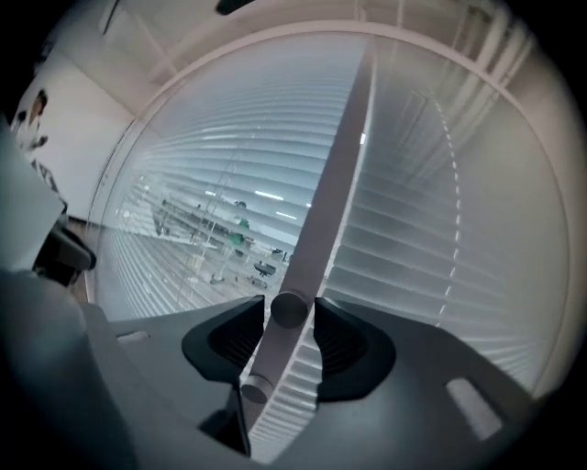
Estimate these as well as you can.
Pixel column 417, row 211 is at a depth of 13.3 centimeters.
Pixel column 412, row 241 appears at a camera distance of 12.8 centimeters.
As far as I can tell, pixel column 331, row 228 is 10.6 centimeters from the camera.
In this image, the depth of pixel column 318, row 132 is roughly 19.2 centimeters.
Pixel column 348, row 166 is at a depth of 11.2 centimeters.
In this image, the depth of pixel column 260, row 195 is roughly 19.3 centimeters.
The camera is separated from pixel column 205, row 243 by 20.3 centimeters.
